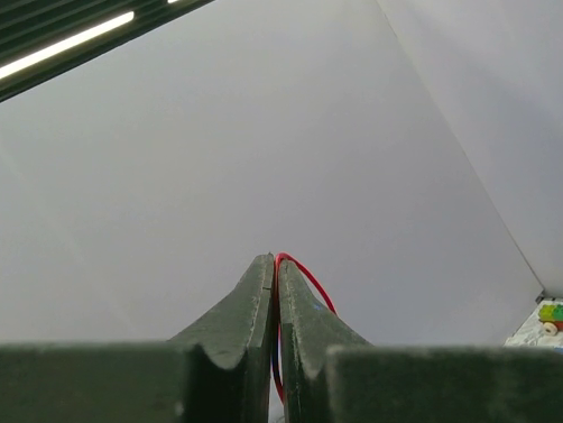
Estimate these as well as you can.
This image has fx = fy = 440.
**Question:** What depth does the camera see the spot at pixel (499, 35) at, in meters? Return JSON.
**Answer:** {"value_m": 0.834}

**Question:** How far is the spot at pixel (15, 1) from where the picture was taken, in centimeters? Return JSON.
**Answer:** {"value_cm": 233.5}

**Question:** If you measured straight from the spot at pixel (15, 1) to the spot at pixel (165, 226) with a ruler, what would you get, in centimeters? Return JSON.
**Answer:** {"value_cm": 228.4}

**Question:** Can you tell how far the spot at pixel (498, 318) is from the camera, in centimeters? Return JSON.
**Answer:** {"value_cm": 103.7}

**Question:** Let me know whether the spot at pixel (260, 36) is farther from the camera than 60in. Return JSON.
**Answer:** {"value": false}

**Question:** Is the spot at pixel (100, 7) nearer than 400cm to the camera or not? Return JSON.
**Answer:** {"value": true}

